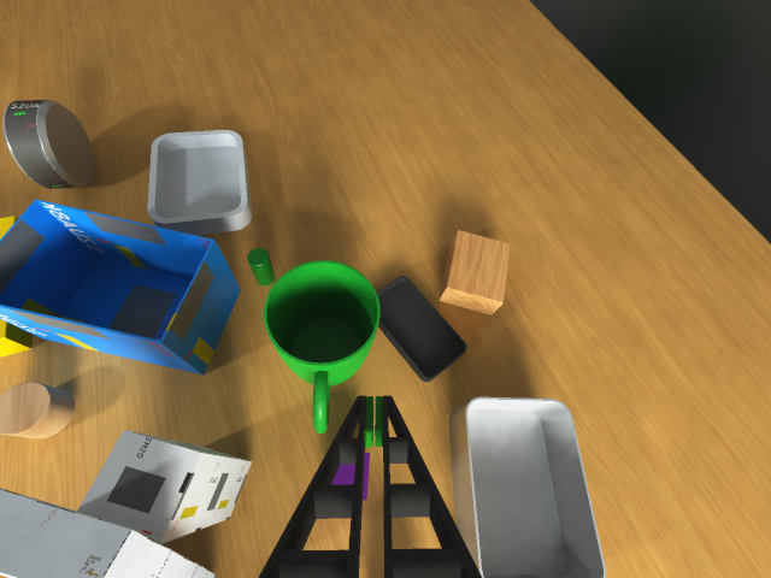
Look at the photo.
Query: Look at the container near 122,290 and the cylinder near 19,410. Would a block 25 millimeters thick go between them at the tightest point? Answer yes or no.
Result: Yes.
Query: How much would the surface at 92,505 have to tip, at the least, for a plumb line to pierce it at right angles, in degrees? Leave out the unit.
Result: 0
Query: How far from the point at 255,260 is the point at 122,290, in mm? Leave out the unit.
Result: 140
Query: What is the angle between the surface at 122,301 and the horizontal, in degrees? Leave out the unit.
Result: 0
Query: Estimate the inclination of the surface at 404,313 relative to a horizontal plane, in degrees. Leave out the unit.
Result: 0
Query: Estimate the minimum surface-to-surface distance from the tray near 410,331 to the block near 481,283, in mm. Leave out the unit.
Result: 16
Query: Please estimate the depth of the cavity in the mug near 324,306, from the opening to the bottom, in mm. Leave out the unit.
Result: 96
